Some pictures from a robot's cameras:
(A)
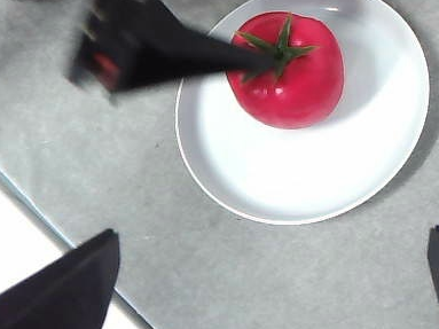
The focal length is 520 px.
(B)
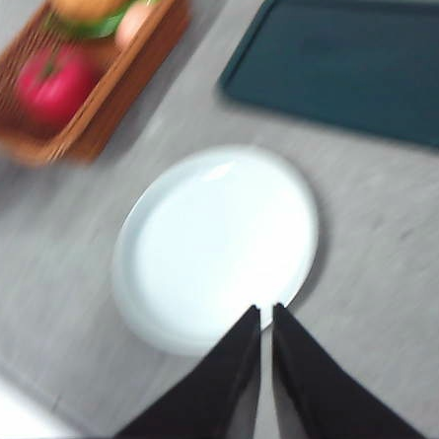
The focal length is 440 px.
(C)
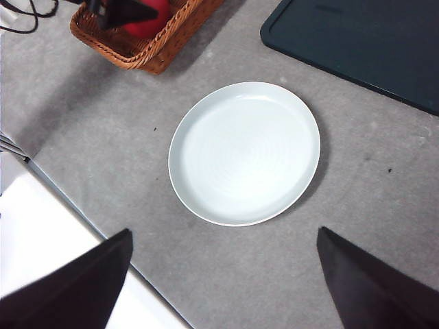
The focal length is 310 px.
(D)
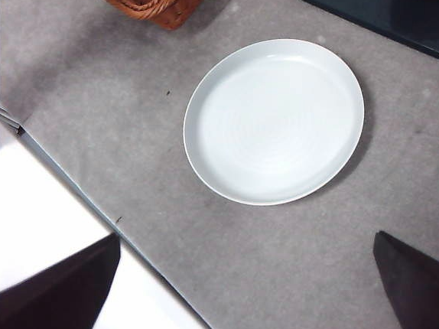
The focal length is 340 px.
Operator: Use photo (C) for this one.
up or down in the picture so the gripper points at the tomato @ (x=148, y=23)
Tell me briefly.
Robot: Move the hand up.
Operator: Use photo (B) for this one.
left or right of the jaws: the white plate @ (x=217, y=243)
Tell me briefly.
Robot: Left, judging by the image.
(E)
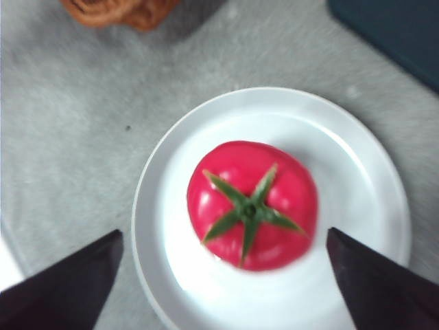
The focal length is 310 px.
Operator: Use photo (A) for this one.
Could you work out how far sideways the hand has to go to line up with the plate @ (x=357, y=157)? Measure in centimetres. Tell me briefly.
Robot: It's 5.7 cm right.
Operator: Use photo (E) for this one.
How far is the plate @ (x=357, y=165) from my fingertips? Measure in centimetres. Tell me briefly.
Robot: The gap is 12.6 cm.
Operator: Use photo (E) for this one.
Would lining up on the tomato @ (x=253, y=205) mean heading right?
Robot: yes
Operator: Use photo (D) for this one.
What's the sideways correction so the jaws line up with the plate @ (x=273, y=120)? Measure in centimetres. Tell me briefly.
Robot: It comes to 2.7 cm right.
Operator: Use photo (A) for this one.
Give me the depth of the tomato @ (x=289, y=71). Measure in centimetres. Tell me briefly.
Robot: 31.7 cm.
